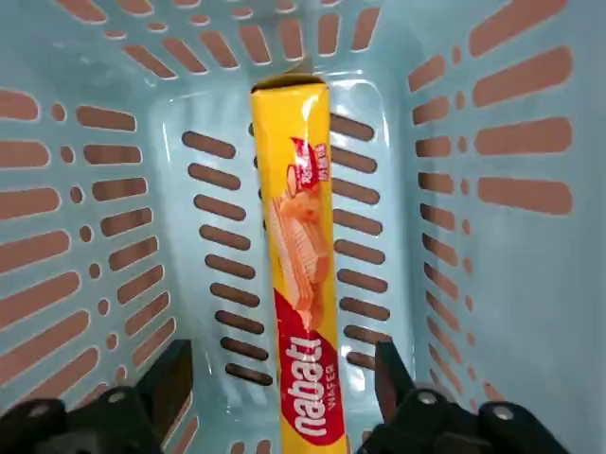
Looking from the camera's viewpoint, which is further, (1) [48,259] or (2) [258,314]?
(2) [258,314]

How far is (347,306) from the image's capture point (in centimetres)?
27.1

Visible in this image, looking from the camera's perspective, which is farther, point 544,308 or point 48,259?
point 48,259

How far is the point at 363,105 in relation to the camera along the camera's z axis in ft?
0.79

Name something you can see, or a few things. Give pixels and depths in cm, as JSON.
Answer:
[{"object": "yellow wafer packet", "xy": [298, 285], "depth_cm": 16.2}]

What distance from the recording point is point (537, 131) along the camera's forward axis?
11.7cm

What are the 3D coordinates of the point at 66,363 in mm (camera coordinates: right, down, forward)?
(-103, 57, 158)

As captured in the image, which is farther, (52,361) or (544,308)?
(52,361)

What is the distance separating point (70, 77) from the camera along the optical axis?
0.17 meters

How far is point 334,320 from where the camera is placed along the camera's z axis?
6.79 inches

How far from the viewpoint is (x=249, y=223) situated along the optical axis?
0.853 ft

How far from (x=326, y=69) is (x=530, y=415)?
20.9 centimetres

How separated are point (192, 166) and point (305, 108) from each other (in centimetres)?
13.0

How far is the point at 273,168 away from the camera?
0.503 feet

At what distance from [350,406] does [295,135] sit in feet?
0.73

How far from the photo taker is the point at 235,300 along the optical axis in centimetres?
27.2

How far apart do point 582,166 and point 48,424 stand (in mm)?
157

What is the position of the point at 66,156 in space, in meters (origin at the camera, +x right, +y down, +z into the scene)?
(-0.111, -0.035, 0.170)
